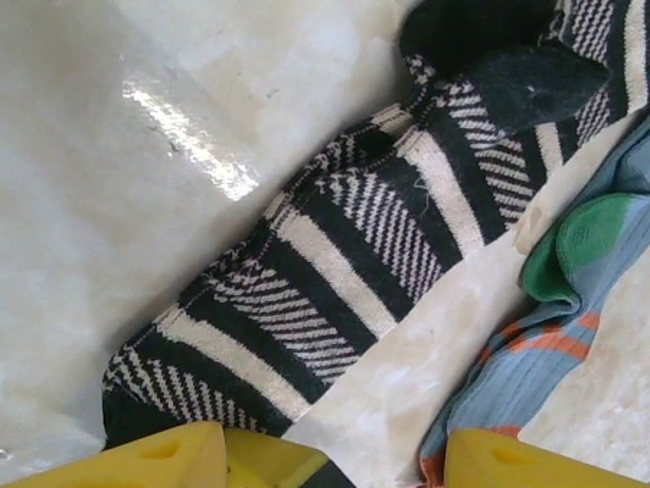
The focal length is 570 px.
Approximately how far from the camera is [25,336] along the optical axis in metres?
0.155

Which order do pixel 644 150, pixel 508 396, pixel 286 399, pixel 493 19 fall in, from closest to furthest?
pixel 493 19, pixel 286 399, pixel 644 150, pixel 508 396

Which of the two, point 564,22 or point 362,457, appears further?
point 362,457

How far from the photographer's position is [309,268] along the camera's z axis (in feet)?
0.586

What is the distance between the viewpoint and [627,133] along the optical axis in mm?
269

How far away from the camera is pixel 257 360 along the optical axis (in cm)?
18.5

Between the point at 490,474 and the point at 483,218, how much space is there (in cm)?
14.7

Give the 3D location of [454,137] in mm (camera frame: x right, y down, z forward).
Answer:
(40, -33, 176)

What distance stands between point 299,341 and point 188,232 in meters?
0.053

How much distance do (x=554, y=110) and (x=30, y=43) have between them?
155mm

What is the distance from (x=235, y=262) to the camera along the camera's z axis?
173 mm

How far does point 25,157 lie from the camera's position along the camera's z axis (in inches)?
5.25

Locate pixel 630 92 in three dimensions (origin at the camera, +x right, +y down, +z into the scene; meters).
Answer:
(0.125, -0.062, 0.230)

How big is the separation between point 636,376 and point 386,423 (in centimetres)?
28.5

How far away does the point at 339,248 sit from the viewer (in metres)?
0.180

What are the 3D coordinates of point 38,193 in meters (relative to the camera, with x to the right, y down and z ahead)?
(-0.070, -0.012, 0.139)

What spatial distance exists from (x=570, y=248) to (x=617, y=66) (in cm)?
8.6

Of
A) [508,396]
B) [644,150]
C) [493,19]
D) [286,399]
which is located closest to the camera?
[493,19]

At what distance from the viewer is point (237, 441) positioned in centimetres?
19.1

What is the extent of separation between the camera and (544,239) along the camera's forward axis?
0.889ft

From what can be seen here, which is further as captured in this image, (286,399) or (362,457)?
(362,457)

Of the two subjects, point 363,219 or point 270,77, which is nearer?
point 270,77

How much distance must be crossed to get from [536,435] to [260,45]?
355 millimetres
